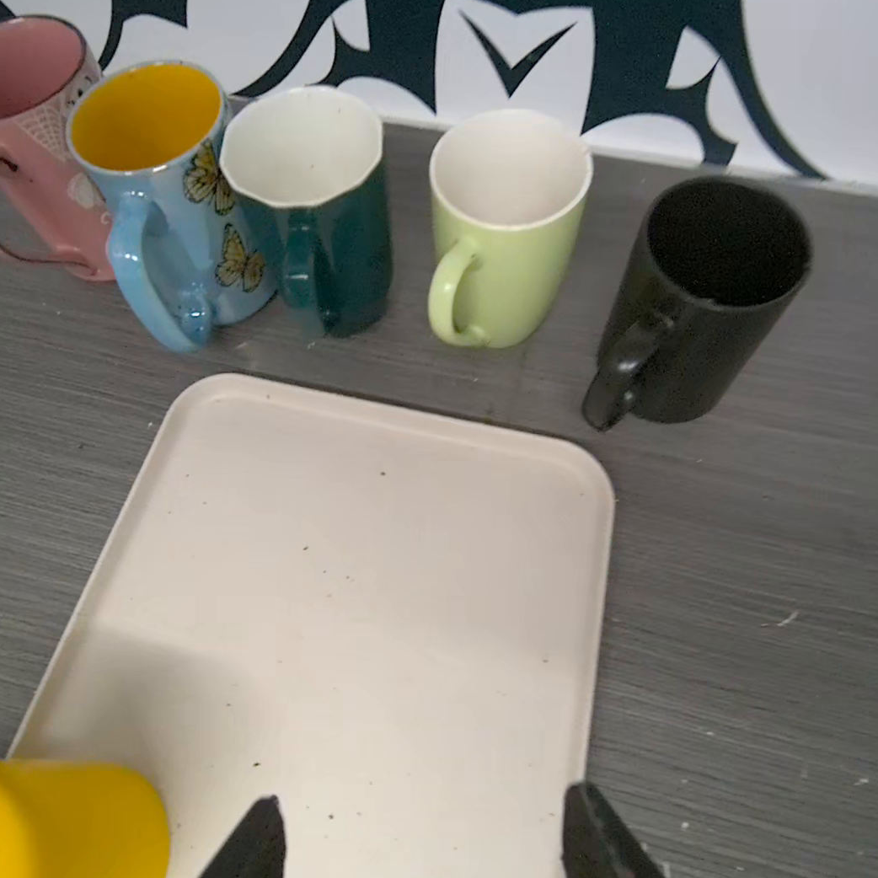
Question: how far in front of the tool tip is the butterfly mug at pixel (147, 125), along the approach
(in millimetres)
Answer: 326 millimetres from the fingertips.

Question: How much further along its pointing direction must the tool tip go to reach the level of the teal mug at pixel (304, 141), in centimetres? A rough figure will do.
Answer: It's 30 centimetres.

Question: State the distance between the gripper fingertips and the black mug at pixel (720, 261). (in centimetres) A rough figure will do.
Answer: Around 32 centimetres, I'd say.

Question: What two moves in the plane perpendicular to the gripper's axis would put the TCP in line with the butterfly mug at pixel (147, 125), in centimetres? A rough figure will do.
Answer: To line the gripper up with the butterfly mug at pixel (147, 125) in its own frame, it should move 16 centimetres to the left and 12 centimetres up.

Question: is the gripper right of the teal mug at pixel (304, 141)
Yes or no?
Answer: yes

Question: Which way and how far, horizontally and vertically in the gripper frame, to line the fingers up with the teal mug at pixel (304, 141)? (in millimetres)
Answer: To line the gripper up with the teal mug at pixel (304, 141) in its own frame, it should move 65 millimetres to the left and 107 millimetres up.

